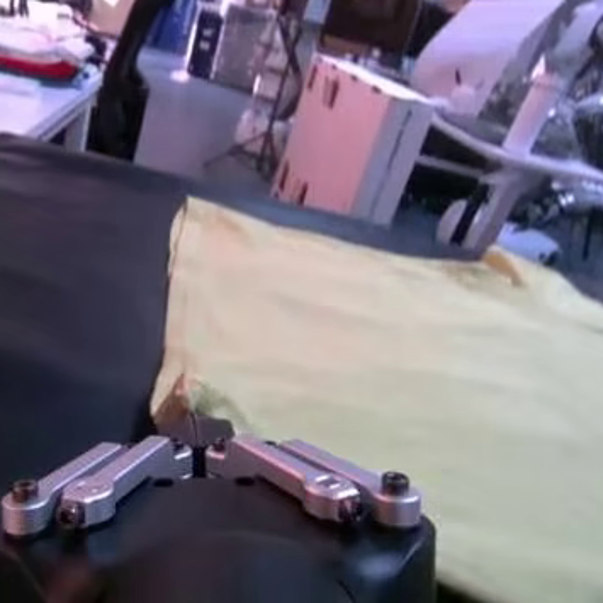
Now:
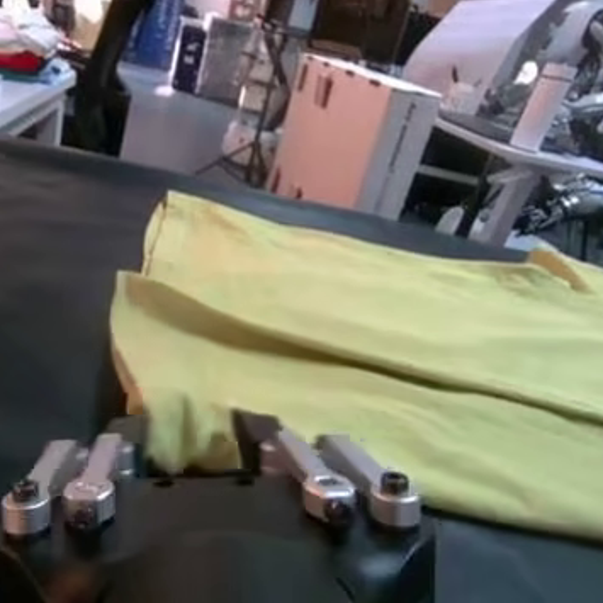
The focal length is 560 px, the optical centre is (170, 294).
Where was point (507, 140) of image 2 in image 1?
[500, 143]
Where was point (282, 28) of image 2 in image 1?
[297, 21]
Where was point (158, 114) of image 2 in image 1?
[174, 100]
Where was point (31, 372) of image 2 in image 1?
[95, 332]
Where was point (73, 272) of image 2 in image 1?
[117, 262]
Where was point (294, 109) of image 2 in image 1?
[304, 106]
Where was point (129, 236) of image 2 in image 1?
[158, 234]
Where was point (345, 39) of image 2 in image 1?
[356, 36]
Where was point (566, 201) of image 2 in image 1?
[563, 199]
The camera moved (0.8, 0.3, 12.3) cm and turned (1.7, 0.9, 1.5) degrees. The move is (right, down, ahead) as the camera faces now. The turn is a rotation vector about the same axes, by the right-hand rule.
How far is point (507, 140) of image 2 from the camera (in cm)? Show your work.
Same point in image 1: (500, 143)
Lens distortion: small
Without the rotation = (500, 143) rotated by (-1.7, -0.9, -1.5) degrees = (482, 154)
Disparity in x = 482 - 507 = -25 px
Pixels from centre = 482 - 170 = 312 px
Depth = (focal length × move right - pixels from centre × move ahead) / disparity = (560 × 0.8 - 312 × 12.3) / (-25) = (448 - 3837.6) / (-25) = -3389.6 / (-25) = 135.6 cm
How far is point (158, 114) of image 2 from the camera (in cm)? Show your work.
Same point in image 1: (174, 100)
Lens distortion: small
Without the rotation = (174, 100) rotated by (-1.7, -0.9, -1.5) degrees = (160, 118)
Disparity in y = 118 - 114 = 4 px, too small to triangulate
Depth by eye ≈ 465.3 cm
